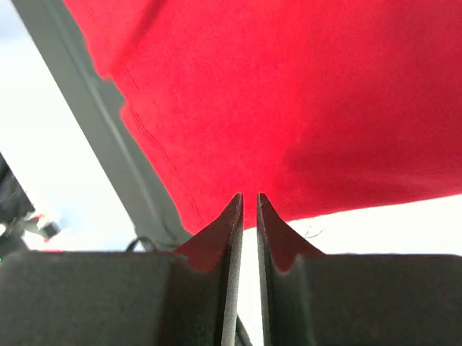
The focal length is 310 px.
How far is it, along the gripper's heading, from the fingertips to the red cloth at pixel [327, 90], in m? Around 0.032 meters forward.
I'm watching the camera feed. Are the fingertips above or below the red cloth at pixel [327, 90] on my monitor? The fingertips appear below the red cloth at pixel [327, 90] in the frame.
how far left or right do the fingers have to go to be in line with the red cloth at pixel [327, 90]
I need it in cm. 3.5 centimeters to the right, roughly.
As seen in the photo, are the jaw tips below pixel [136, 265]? No.
